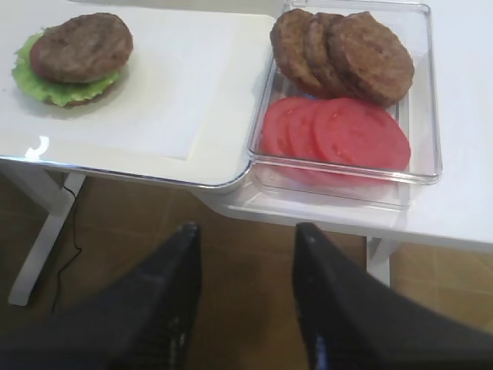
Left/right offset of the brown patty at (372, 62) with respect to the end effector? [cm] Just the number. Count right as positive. 10.6
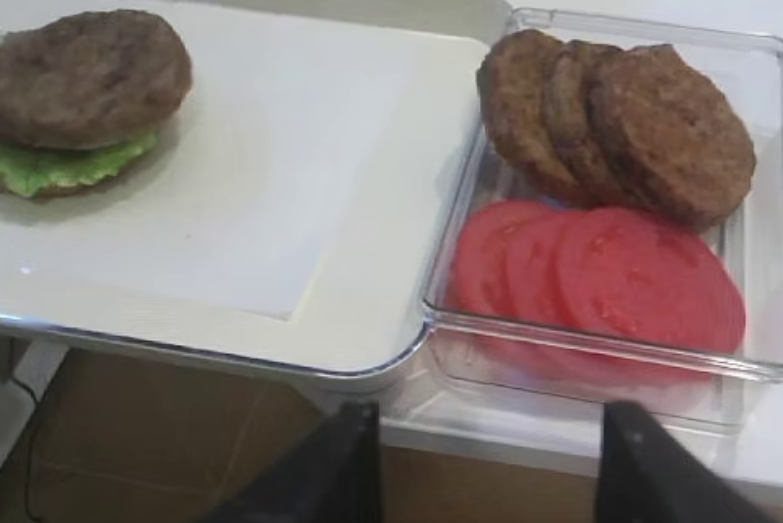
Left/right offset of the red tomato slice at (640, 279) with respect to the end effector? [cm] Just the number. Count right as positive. 6.0
